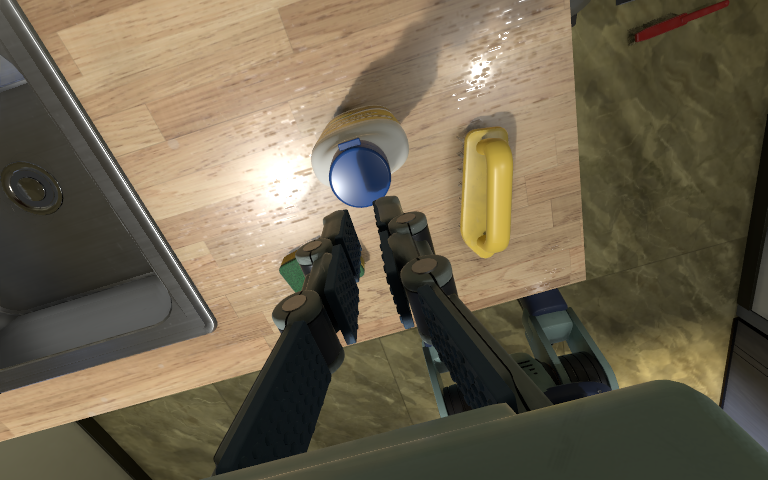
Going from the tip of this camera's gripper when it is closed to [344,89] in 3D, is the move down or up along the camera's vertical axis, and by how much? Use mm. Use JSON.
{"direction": "up", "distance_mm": 168}

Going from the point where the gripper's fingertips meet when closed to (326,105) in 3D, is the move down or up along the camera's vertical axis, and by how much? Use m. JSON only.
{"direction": "up", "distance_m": 0.153}

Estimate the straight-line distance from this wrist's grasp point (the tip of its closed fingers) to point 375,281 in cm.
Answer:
34.6

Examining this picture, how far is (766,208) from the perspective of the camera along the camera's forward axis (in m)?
1.473

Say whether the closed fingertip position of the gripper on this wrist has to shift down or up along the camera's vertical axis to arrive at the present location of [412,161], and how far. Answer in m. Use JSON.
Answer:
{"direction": "up", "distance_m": 0.097}

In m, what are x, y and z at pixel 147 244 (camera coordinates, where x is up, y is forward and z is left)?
(-0.006, 0.464, 0.303)

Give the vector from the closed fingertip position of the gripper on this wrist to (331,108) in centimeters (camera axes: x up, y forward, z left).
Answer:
(15.0, 24.0, 5.2)

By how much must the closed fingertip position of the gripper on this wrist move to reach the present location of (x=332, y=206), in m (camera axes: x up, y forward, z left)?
(0.043, 0.290, 0.058)

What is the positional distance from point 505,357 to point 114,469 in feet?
8.334

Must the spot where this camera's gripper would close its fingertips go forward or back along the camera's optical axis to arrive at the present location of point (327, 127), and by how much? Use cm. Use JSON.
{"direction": "forward", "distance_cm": 17.6}

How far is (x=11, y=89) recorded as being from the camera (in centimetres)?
53.2

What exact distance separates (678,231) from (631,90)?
0.681 metres

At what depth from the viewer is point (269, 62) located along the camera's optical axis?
1.269 feet

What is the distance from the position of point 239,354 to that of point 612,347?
1.908 meters

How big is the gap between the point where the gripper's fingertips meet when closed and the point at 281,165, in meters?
0.302

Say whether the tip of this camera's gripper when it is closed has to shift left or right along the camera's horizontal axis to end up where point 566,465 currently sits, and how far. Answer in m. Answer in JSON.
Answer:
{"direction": "right", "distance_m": 0.026}

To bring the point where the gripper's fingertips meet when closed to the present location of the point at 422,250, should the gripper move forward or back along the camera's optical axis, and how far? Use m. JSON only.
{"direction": "back", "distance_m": 0.035}

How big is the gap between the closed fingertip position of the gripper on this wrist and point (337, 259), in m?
0.037

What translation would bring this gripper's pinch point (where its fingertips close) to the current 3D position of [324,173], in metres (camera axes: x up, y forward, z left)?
(0.051, 0.101, 0.037)

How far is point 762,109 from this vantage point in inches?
53.45
